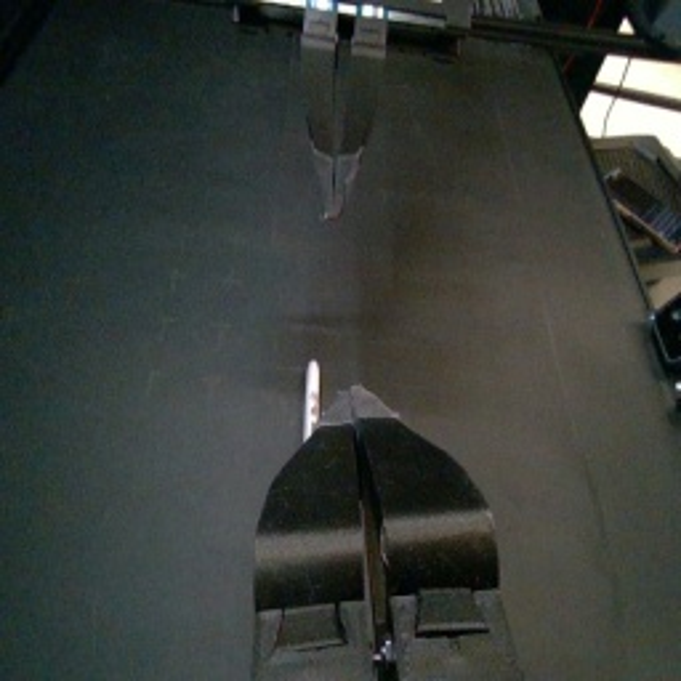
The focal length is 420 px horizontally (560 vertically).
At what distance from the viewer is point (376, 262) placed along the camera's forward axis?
16.30 inches

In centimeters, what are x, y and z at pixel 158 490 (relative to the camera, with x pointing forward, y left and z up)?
(30.6, 13.4, -8.1)

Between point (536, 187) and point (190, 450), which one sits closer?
point (190, 450)

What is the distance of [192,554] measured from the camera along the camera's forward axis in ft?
0.95

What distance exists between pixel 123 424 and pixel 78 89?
35.0 cm

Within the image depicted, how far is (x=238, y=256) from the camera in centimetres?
40.3

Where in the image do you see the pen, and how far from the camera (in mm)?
(309, 400), 335 mm

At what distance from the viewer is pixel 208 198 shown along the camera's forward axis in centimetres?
43.2

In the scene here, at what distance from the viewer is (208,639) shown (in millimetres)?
270

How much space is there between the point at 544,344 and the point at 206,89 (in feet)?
1.45

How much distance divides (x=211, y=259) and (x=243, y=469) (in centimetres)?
16.3

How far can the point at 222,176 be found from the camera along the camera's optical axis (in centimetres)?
44.6

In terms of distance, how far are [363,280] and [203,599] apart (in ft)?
0.80

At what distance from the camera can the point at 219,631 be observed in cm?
27.3

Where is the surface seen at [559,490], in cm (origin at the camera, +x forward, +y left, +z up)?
(33.1, -17.6, -8.7)

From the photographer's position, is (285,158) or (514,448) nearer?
(514,448)

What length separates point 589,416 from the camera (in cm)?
36.1

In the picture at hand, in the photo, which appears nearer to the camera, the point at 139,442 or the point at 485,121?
the point at 139,442
